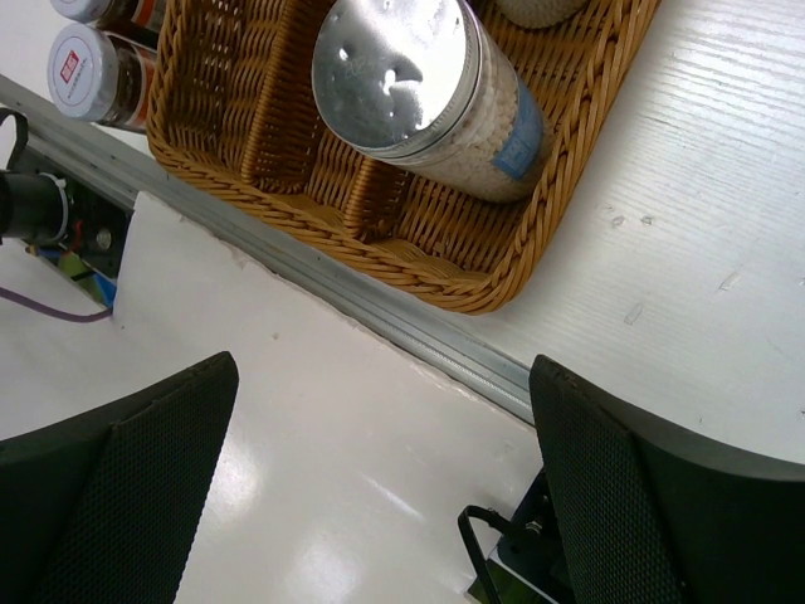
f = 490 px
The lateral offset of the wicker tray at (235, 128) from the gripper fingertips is 0.124 m left.
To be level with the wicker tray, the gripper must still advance 0.264 m.
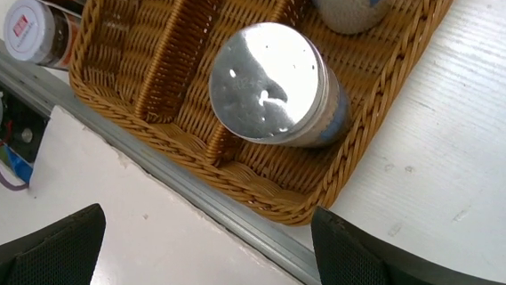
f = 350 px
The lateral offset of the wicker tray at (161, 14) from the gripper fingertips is 0.059 m left.
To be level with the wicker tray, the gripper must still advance 0.280 m.
